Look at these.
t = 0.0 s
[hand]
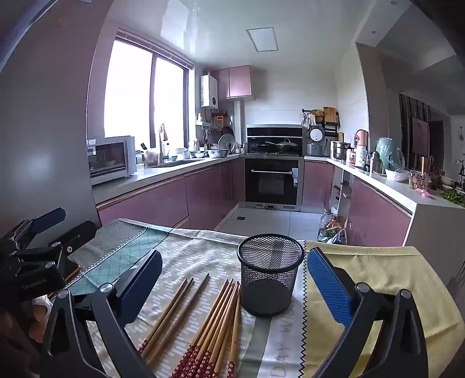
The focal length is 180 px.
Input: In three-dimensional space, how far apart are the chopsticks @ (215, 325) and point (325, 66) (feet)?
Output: Best guess: 10.5 feet.
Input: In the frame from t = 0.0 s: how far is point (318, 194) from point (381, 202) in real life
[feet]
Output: It comes to 5.5 feet.
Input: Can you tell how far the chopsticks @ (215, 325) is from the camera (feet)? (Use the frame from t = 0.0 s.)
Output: About 0.7 feet.
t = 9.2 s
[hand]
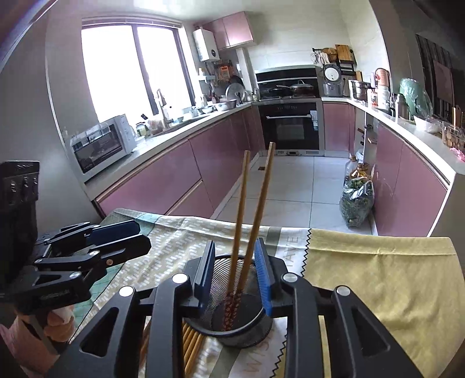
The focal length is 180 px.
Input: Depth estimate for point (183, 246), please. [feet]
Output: Close to 1.1 feet.
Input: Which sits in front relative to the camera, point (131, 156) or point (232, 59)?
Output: Point (131, 156) sits closer.
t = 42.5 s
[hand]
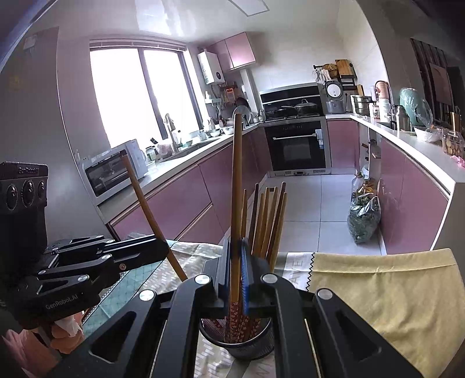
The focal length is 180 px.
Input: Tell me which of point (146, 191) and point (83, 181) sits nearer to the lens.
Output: It looks like point (83, 181) is nearer.
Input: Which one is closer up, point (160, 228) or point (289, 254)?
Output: Point (289, 254) is closer.
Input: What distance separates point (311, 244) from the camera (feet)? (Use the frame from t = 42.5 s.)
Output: About 4.1 feet from the camera.
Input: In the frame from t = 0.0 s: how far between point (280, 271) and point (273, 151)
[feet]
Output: Just about 8.2 feet.
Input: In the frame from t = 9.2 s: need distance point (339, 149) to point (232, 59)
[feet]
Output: It comes to 6.8 feet.
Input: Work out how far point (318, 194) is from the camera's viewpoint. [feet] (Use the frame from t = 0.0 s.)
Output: Approximately 7.5 feet.
